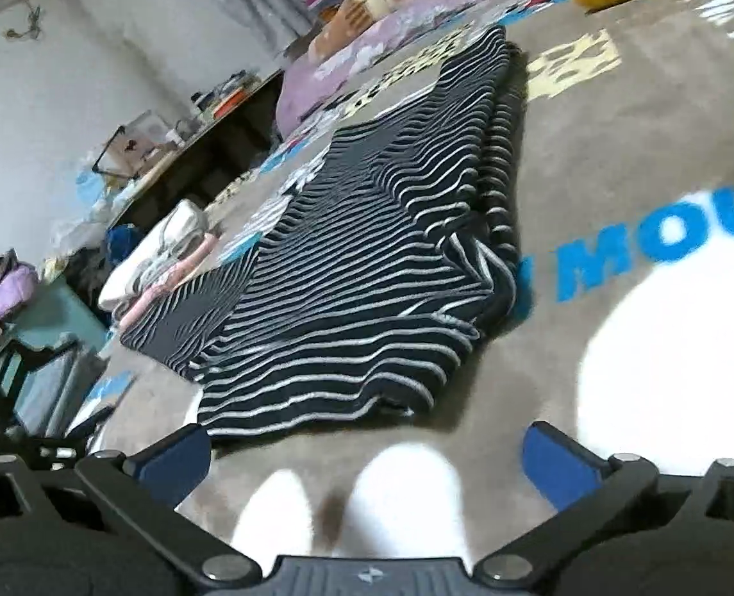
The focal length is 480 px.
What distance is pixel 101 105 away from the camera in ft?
6.40

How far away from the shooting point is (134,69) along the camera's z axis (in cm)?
211.3

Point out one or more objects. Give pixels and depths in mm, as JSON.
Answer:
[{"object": "grey printed blanket", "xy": [693, 140], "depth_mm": 169}, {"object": "dark striped garment", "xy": [373, 242], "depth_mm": 281}]

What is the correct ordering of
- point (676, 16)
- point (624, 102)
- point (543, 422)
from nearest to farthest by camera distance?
1. point (543, 422)
2. point (624, 102)
3. point (676, 16)

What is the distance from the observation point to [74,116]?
6.047ft

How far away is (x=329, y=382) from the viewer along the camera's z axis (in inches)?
7.90

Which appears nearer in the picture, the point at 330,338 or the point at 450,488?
the point at 450,488

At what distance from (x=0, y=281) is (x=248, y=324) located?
1.30 m

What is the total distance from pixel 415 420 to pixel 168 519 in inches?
4.70

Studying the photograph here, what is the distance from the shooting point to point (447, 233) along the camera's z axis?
21.1cm

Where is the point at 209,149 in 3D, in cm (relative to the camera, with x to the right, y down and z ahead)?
(-78.0, -74.4, 222.4)

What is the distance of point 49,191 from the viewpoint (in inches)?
67.37

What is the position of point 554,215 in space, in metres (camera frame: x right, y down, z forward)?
(0.084, -0.038, 0.203)

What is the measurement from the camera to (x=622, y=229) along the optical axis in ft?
0.55

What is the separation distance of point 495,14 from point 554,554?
0.94m

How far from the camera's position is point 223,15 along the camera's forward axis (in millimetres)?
1829

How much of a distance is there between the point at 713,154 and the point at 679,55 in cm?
13.1

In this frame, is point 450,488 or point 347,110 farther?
point 347,110
